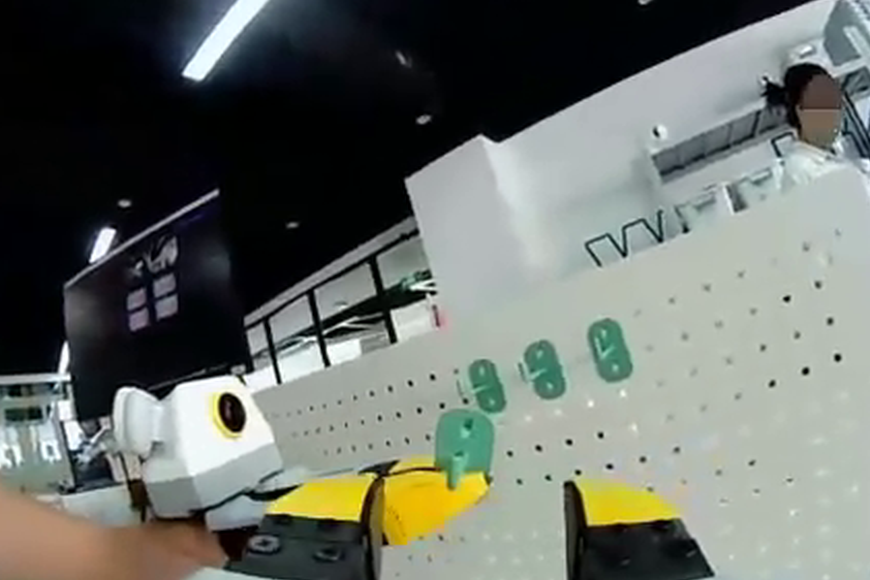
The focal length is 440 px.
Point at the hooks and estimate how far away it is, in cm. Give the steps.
Position in the image: (544, 368)
Endpoints: (532, 342), (555, 398)
Apparent size = sqrt((555 - 532)**2 + (398 - 342)**2) = 61 px
True size ~ 4.6 cm
Depth = focal length * true size / apparent size = 440 * 4.6 / 61 = 33.2 cm
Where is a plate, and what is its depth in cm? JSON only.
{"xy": [751, 450], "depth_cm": 23.6}
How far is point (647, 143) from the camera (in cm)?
206.9
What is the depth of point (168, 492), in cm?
15.7
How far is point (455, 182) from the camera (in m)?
3.104
